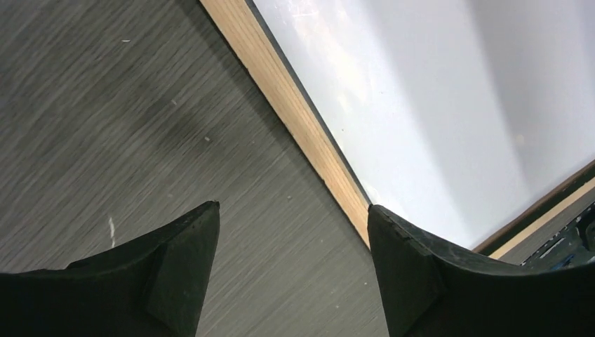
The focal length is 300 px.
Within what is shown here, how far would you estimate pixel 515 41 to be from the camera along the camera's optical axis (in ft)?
0.726

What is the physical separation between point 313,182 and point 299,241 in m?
0.052

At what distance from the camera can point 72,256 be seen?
7.13 inches

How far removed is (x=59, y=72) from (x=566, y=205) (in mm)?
440

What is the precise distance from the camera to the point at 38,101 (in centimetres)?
14.3

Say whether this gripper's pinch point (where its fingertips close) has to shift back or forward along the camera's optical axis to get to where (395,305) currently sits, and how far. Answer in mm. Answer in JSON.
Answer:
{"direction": "back", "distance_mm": 43}

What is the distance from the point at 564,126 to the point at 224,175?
314mm

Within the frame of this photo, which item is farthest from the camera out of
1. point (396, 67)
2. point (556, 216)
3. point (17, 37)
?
point (556, 216)

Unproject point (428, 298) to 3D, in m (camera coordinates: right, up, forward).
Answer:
(0.034, -0.034, 0.079)

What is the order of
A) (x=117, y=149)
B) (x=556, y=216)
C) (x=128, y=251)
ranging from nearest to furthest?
(x=128, y=251), (x=117, y=149), (x=556, y=216)

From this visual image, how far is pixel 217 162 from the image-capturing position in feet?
0.612

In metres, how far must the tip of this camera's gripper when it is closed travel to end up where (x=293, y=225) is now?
0.081

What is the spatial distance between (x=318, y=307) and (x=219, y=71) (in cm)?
22.2

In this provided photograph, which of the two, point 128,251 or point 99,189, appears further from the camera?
point 99,189

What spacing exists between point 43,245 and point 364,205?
0.210m

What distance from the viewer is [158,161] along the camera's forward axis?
0.174 metres

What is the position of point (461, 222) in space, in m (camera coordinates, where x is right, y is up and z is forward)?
(0.159, -0.050, 0.292)

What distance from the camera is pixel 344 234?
24.8 cm

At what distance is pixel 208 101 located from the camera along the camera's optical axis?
169 mm

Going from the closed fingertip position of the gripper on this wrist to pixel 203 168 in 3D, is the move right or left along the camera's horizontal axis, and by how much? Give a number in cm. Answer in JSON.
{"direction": "left", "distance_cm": 5.5}

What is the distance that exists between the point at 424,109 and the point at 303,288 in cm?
17.5

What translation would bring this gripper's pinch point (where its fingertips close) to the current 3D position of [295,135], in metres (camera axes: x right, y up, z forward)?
(0.001, 0.040, 0.043)

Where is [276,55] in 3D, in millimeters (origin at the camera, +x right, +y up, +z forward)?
(-11, 62, 164)

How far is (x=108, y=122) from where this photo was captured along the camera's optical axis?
157 mm

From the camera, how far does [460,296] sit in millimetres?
64

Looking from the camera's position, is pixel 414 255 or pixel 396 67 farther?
pixel 396 67

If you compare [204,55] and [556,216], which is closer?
[204,55]
